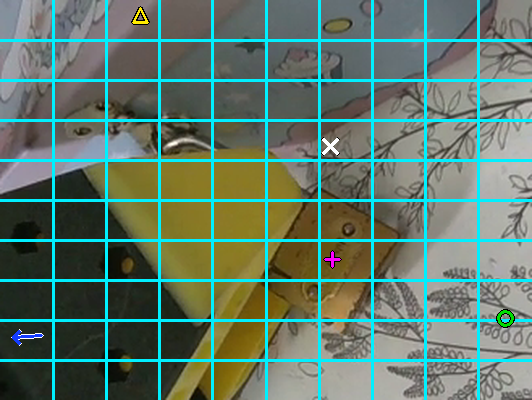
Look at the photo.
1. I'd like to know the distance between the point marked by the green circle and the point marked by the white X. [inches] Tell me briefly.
About 3.1 in.
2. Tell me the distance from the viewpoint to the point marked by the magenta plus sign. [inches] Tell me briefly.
About 6.6 in from the camera.
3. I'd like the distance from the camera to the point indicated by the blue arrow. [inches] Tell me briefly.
4.2 in, roughly.
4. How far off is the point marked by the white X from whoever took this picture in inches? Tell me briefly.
I'd estimate 7.6 in.
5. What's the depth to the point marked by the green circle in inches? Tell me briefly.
The camera is 5.3 in from the point marked by the green circle.
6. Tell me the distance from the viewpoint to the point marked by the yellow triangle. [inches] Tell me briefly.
The camera is 5.2 in from the point marked by the yellow triangle.
